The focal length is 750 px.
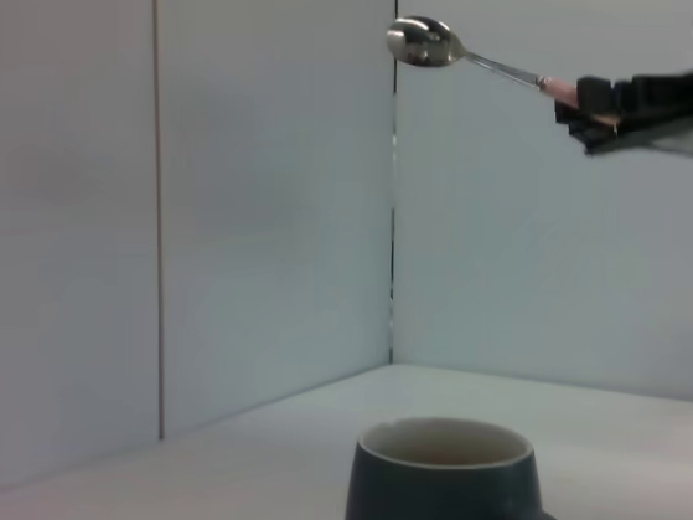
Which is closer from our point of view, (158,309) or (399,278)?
(158,309)

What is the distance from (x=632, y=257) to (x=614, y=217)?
0.157ft

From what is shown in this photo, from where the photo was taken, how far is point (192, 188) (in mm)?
670

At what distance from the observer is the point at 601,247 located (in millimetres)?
843

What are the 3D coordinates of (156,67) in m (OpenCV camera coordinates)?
(-0.157, -0.159, 0.633)

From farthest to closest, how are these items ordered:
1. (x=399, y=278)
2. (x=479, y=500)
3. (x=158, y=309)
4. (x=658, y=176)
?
(x=399, y=278) → (x=658, y=176) → (x=158, y=309) → (x=479, y=500)

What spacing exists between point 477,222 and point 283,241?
267 millimetres

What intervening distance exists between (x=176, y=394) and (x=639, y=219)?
20.31 inches

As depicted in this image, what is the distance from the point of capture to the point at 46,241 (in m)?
0.55

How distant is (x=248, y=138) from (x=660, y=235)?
44.4 cm

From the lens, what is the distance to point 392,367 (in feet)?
3.15

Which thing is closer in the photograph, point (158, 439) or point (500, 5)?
point (158, 439)

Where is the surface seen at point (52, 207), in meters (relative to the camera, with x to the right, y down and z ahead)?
(-0.213, -0.038, 0.553)

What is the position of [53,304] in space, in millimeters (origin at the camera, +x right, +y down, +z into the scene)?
(-214, 33, 556)

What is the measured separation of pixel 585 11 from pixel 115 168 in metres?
0.54

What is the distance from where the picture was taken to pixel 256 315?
750 mm

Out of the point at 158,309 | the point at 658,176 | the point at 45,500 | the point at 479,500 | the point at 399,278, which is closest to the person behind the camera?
the point at 479,500

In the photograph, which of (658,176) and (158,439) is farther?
(658,176)

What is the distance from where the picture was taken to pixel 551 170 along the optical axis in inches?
34.27

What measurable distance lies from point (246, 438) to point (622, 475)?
306mm

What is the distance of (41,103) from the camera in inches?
21.36

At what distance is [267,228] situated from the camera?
76.1 centimetres

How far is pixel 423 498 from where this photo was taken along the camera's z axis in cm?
30.6
